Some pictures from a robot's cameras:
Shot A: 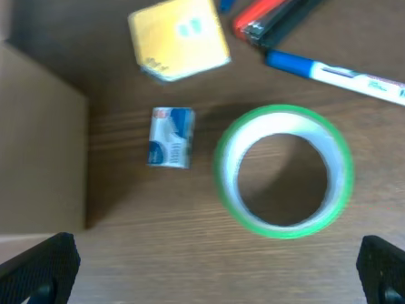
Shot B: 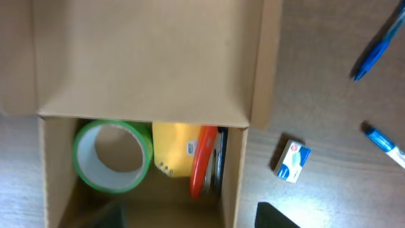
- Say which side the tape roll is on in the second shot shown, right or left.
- Left.
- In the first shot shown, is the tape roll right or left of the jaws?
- Right.
